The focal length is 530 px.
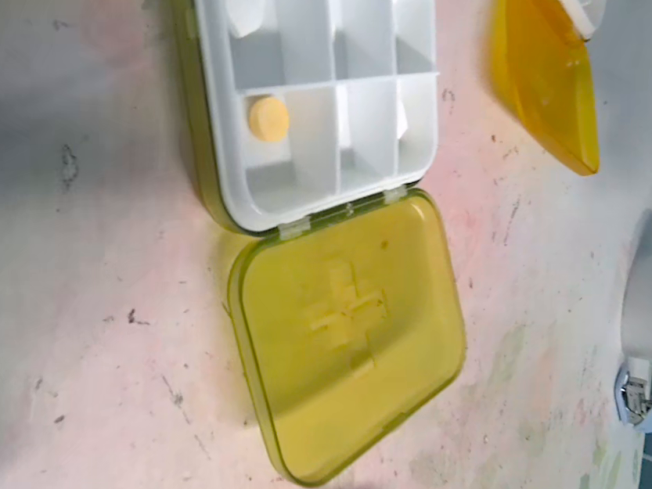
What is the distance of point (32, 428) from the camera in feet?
0.373

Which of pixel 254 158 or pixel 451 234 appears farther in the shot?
pixel 451 234

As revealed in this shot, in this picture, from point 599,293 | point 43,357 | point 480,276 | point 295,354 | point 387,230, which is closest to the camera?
point 43,357

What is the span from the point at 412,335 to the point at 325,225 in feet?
0.242

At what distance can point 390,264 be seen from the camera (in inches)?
7.91

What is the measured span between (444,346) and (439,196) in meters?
0.061

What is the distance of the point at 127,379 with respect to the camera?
0.130 meters

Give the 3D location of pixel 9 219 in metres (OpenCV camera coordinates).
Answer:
(-0.066, -0.005, 0.108)

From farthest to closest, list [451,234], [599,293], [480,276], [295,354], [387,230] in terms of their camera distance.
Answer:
[599,293] → [480,276] → [451,234] → [387,230] → [295,354]

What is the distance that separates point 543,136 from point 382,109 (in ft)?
0.413

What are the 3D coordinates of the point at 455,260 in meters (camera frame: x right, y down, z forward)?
(0.059, 0.008, 0.243)

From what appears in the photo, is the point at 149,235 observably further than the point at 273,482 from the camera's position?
No

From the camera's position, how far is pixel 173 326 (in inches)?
5.44

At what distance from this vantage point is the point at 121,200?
125mm

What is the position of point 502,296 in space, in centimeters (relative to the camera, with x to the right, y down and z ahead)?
(9.4, 2.7, 28.1)

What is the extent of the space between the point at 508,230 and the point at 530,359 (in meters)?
0.085

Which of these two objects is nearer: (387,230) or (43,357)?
(43,357)

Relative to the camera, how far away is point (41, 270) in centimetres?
11.3

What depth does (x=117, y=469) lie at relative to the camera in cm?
12.9

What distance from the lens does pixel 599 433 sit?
1.465 feet

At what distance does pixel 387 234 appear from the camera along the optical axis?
198 millimetres

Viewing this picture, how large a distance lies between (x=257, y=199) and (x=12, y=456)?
0.262ft

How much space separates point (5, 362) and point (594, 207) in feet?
1.209
